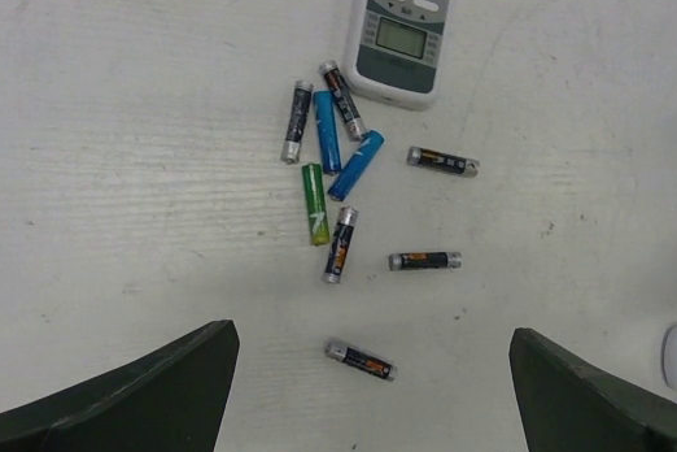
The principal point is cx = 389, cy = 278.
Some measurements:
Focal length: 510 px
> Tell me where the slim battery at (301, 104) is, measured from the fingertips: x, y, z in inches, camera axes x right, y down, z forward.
(-1.6, -4.3, 4.7)
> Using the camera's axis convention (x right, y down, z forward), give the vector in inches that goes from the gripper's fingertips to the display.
(0.4, -5.8, 4.9)
